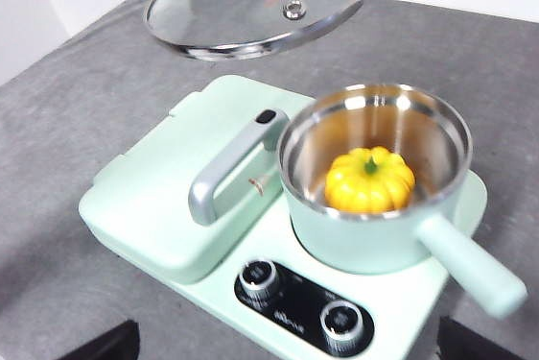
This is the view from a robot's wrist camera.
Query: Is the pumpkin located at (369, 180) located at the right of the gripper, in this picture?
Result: Yes
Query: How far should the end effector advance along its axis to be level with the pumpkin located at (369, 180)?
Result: About 26.3 centimetres
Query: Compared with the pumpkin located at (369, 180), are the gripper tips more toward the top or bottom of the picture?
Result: Bottom
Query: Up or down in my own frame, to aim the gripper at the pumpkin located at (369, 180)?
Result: Down
